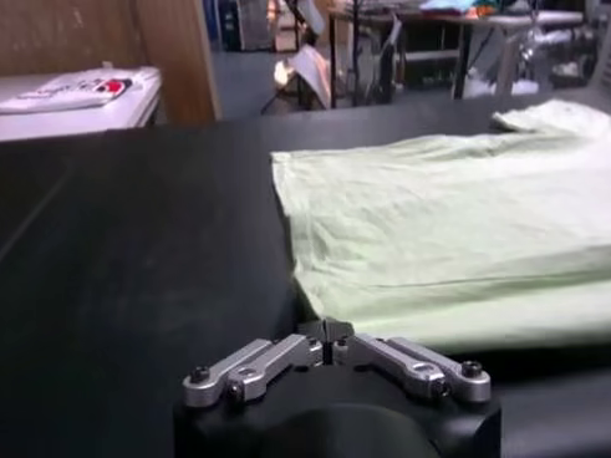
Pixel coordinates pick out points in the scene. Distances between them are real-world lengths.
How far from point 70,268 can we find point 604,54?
5.817ft

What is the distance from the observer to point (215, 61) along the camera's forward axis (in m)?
5.38

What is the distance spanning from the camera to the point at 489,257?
11.95 inches

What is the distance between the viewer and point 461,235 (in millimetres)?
332

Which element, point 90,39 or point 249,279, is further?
point 90,39

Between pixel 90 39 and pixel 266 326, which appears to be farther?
pixel 90 39

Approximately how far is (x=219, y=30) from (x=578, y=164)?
22.502 ft

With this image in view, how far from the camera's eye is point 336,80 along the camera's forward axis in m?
3.38

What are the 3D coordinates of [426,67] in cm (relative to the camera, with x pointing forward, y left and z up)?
(384.1, -113.9, 151.7)

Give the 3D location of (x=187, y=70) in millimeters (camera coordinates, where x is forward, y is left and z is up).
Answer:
(1066, 309, 414)

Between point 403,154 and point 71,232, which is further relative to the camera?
point 403,154

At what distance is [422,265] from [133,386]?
205mm

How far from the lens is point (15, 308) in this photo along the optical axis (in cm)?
29.1

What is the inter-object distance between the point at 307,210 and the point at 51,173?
338 mm

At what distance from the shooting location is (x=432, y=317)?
0.27 meters

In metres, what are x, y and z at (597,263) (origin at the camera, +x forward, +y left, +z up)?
(0.290, -0.210, -0.025)

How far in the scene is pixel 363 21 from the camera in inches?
87.75

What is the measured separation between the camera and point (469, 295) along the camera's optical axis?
0.920 ft

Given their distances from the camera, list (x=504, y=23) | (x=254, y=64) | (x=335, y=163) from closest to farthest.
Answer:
1. (x=335, y=163)
2. (x=504, y=23)
3. (x=254, y=64)

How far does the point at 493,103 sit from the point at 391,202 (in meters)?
0.39

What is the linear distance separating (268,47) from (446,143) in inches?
237.50

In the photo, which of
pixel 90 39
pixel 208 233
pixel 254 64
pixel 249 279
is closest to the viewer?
pixel 249 279

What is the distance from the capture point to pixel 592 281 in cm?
28.2
